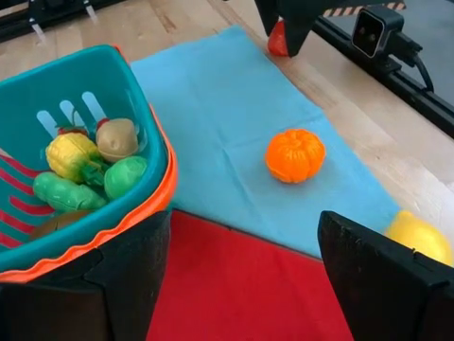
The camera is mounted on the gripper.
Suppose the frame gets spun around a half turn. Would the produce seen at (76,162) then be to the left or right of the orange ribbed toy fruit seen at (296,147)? right
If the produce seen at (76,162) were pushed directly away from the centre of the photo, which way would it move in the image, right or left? left
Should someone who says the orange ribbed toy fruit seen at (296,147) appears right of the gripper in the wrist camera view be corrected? no
